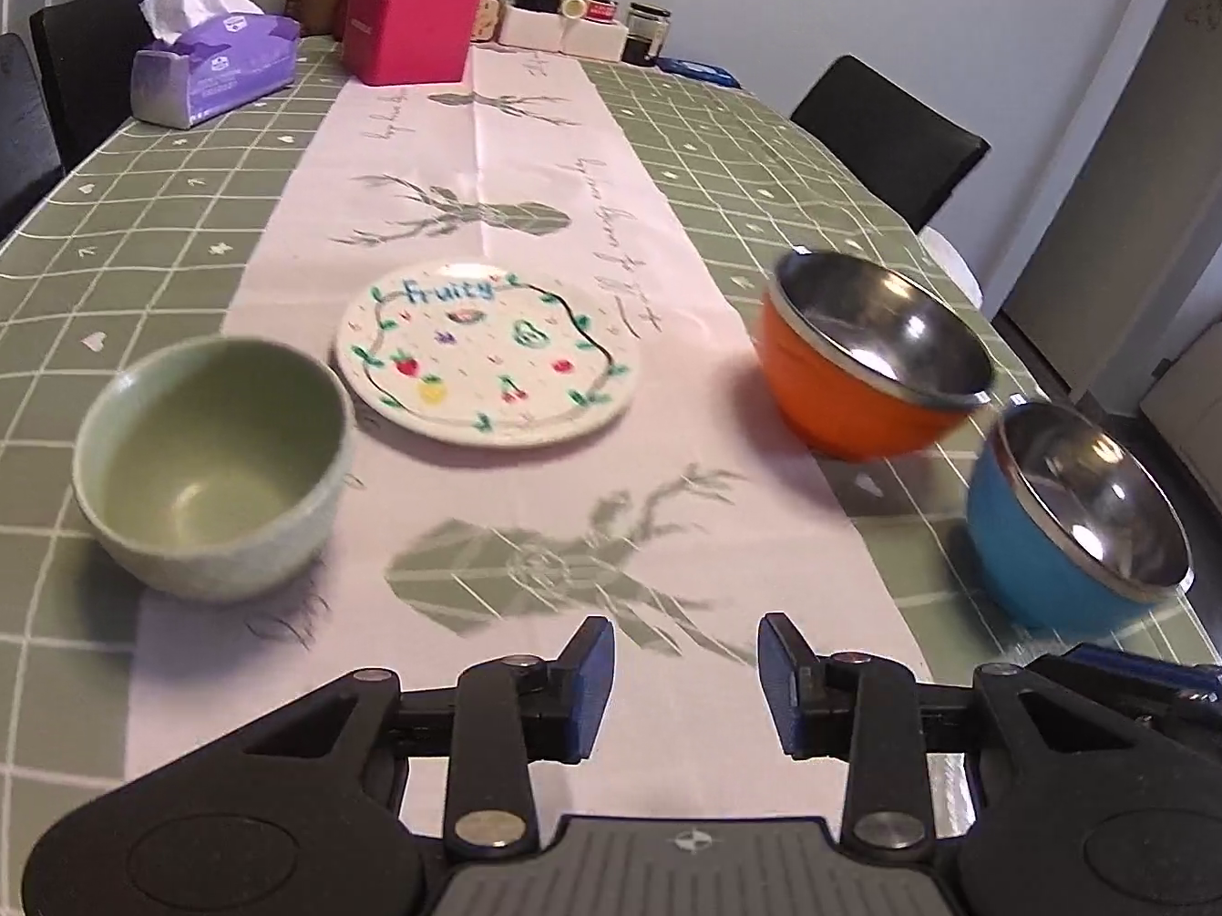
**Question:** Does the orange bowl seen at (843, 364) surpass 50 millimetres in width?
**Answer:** yes

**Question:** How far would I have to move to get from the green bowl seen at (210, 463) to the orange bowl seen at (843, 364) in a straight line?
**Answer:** Roughly 262 millimetres in a straight line.

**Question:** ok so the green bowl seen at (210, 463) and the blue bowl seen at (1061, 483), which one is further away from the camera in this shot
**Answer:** Farther: the blue bowl

